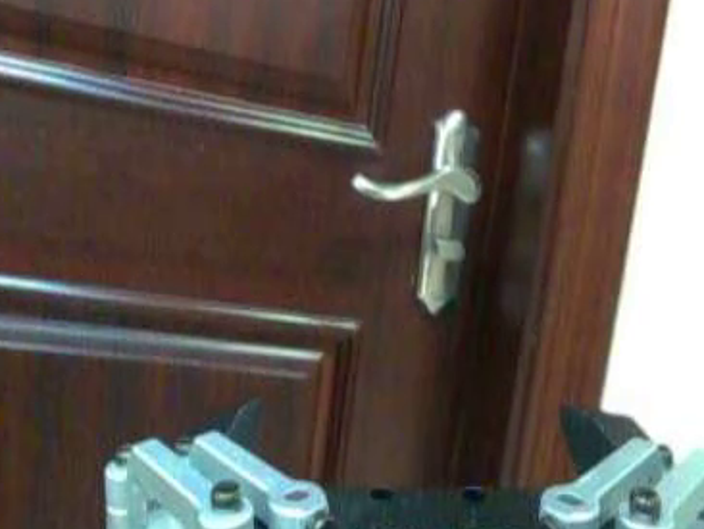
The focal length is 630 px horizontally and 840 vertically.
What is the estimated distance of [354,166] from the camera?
0.574 metres

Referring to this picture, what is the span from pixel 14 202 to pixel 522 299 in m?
0.430

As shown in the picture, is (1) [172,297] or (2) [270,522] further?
(1) [172,297]

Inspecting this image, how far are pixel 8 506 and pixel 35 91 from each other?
0.272 m

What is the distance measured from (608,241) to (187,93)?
0.365 metres

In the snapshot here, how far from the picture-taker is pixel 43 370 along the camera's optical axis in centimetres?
55.5

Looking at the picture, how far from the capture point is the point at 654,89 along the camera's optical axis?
0.492 metres

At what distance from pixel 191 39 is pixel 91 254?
16.1cm

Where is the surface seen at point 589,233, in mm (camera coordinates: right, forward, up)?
(196, 506, 19)

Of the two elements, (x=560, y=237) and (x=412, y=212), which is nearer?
(x=560, y=237)

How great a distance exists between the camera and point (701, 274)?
55.6 cm

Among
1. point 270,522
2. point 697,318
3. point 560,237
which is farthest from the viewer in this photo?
point 697,318

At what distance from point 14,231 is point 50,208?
32 millimetres

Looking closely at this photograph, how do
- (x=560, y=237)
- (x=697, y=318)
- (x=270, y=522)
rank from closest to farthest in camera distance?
1. (x=270, y=522)
2. (x=560, y=237)
3. (x=697, y=318)

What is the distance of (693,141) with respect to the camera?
20.94 inches

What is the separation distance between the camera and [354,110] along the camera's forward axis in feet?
1.866

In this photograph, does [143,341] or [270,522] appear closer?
[270,522]

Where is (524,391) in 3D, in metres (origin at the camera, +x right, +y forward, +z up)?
(0.149, 0.540, -0.081)

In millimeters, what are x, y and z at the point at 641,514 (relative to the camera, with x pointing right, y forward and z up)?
(66, 142, -42)

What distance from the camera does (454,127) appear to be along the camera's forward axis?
580 mm

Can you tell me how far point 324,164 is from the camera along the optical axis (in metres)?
0.568

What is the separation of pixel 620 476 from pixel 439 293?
44.4cm

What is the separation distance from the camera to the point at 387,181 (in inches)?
23.05
